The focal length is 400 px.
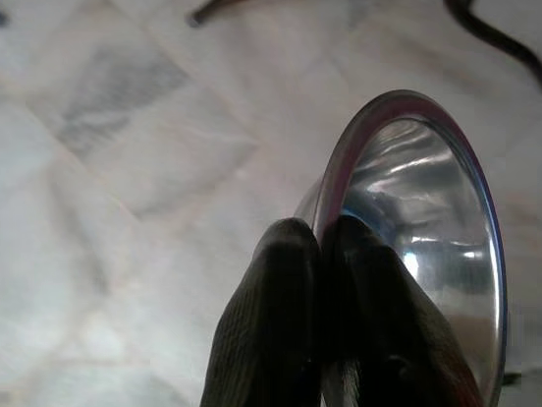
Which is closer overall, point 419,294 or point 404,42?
point 419,294

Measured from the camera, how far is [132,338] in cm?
68.9

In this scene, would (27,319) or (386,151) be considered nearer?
(386,151)

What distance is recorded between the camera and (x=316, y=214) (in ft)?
0.30

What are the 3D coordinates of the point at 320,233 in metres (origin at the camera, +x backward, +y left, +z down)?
(-0.088, -0.011, 0.007)

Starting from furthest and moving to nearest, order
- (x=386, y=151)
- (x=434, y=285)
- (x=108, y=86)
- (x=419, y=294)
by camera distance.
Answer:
(x=108, y=86) > (x=434, y=285) > (x=386, y=151) > (x=419, y=294)

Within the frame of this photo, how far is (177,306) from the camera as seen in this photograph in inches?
26.89

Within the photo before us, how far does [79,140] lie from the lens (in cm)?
77.4

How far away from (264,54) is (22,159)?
51.1 cm

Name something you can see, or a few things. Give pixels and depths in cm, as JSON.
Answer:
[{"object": "pale tiled floor", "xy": [119, 164], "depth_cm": 74.7}]

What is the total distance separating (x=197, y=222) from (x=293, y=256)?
0.64 meters

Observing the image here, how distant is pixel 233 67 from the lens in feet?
2.49

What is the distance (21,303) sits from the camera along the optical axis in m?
0.74

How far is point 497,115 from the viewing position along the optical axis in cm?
73.0

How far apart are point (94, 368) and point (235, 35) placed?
0.65 m

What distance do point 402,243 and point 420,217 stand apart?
1.5 cm

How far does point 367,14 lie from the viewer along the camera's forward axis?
75.4 cm

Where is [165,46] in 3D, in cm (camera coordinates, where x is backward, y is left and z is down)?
(-78.0, 20.4, -30.4)
